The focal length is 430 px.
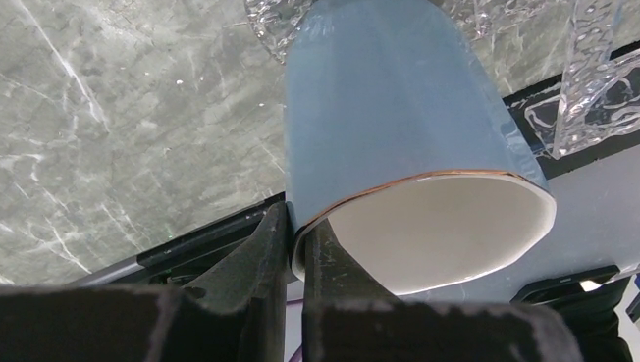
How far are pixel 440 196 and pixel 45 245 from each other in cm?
27.7

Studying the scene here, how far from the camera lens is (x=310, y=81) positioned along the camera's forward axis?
0.147 m

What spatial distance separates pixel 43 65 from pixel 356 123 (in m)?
0.152

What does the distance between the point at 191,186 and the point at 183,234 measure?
2.52 inches

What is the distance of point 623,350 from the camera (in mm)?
1046

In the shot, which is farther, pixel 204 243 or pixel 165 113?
pixel 204 243

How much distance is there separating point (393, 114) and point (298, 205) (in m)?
0.037

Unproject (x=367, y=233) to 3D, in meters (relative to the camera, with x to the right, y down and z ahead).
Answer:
(0.019, 0.021, 0.171)

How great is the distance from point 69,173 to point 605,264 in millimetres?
667

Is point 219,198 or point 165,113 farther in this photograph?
point 219,198

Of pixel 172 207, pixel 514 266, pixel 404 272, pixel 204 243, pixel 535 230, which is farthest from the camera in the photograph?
pixel 514 266

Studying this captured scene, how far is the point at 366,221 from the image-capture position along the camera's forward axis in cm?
17.1

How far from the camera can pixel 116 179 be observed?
0.841 ft

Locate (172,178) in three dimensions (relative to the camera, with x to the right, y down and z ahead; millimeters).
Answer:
(-92, -2, 265)

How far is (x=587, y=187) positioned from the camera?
1.268ft

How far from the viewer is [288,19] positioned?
0.622 ft

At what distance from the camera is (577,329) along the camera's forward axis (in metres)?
0.994

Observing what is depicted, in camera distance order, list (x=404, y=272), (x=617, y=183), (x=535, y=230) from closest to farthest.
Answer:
(x=535, y=230) < (x=404, y=272) < (x=617, y=183)

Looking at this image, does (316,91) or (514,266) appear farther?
(514,266)

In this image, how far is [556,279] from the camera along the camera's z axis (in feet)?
1.967

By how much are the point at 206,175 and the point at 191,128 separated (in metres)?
0.044

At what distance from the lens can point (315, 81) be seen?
0.144 meters

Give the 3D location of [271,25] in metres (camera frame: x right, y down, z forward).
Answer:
(-0.022, -0.071, 0.191)
